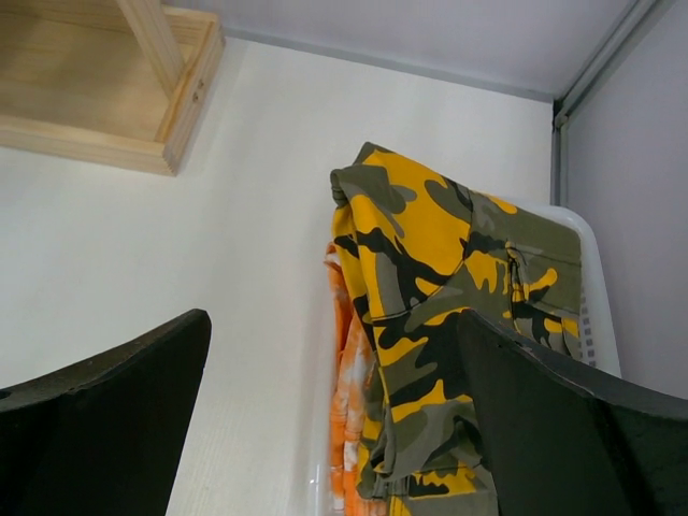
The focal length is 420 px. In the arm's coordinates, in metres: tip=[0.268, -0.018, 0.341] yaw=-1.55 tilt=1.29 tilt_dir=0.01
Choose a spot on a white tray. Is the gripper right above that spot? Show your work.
White tray: at (598, 311)
Where the gripper would land: (319, 394)
Gap right in the image ≈ 0.267 m
Gap up in the image ≈ 0.078 m
Image right, in the arm's axes = (cos(yaw), sin(yaw)) = (cos(-1.55), sin(-1.55)) = (0.021, -1.000)
Image up, in the arm's axes = (-sin(yaw), cos(yaw)) = (1.000, 0.021)
Move = gap right × image right + gap up × image up = 0.267 × (0.021, -1.000) + 0.078 × (1.000, 0.021) = (0.084, -0.265) m
Target = tip + move = (0.268, -0.018) + (0.084, -0.265) = (0.352, -0.283) m
Distance to move = √(0.084² + (-0.265)²) = 0.278 m
Lined up (within 0.02 m)? 0.278 ≥ 0.02, so no
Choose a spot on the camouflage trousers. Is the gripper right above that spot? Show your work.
Camouflage trousers: at (431, 280)
Where the gripper would land: (319, 394)
Gap right in the image ≈ 0.072 m
Gap up in the image ≈ 0.064 m
Image right, in the arm's axes = (cos(yaw), sin(yaw)) = (cos(-1.55), sin(-1.55)) = (0.021, -1.000)
Image up, in the arm's axes = (-sin(yaw), cos(yaw)) = (1.000, 0.021)
Move = gap right × image right + gap up × image up = 0.072 × (0.021, -1.000) + 0.064 × (1.000, 0.021) = (0.066, -0.071) m
Target = tip + move = (0.268, -0.018) + (0.066, -0.071) = (0.334, -0.089) m
Distance to move = √(0.066² + (-0.071)²) = 0.097 m
Lined up (within 0.02 m)? 0.097 ≥ 0.02, so no
